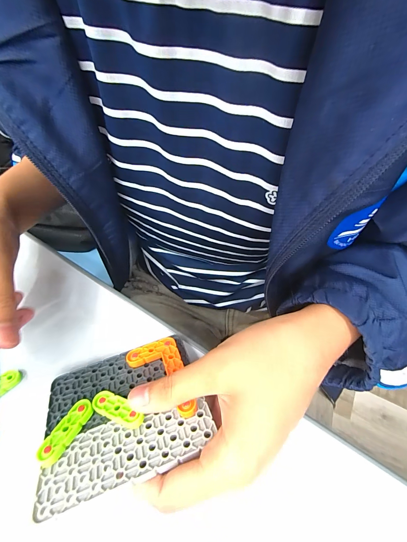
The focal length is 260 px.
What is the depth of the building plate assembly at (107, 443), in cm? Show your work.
Opposite edges: (35, 496), (215, 424)
True size ≈ 12.7 cm
Apparent size = √((215 - 35)² + (496 - 424)²) = 194 px
Depth = focal length · true size / apparent size = 260 · 12.7 / 194 = 17.0 cm
